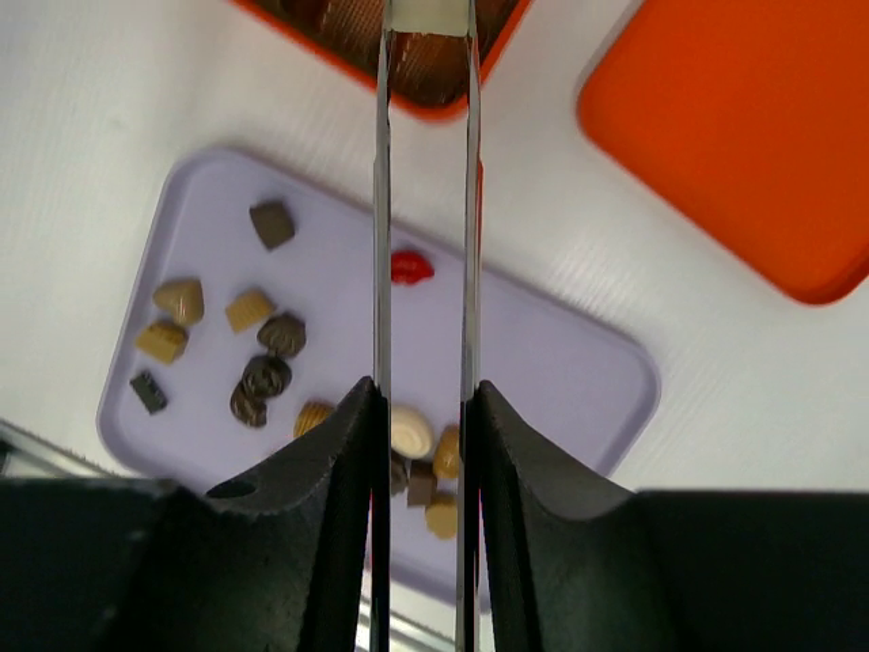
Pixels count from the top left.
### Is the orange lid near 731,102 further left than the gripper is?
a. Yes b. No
b. No

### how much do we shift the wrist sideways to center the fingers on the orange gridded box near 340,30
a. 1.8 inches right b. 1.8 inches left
b. 1.8 inches left

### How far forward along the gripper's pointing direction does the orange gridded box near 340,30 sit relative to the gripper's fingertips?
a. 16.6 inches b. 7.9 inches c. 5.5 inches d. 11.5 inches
b. 7.9 inches

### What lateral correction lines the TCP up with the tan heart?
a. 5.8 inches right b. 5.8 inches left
b. 5.8 inches left

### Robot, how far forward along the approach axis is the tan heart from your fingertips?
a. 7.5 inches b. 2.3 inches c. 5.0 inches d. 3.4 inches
c. 5.0 inches

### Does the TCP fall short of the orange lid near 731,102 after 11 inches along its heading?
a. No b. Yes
a. No

